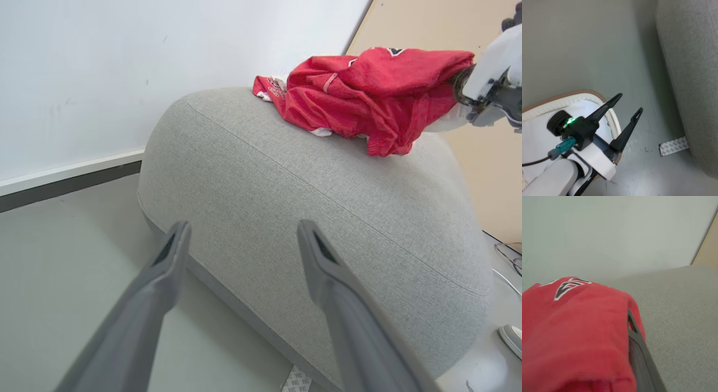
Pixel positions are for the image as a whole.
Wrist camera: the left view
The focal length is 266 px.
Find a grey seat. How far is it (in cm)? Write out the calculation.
Location: (313, 206)
Edges: (190, 94), (472, 344)
Size in the image = sqrt((472 - 190)^2 + (344 - 94)^2) = 377 px
Real size ≈ 50.4 cm
Distance = focal length * real size / size in the image = 266 * 50.4 / 377 = 35.6 cm
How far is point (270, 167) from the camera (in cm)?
35.2
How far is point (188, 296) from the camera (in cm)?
51.8
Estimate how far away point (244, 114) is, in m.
0.40
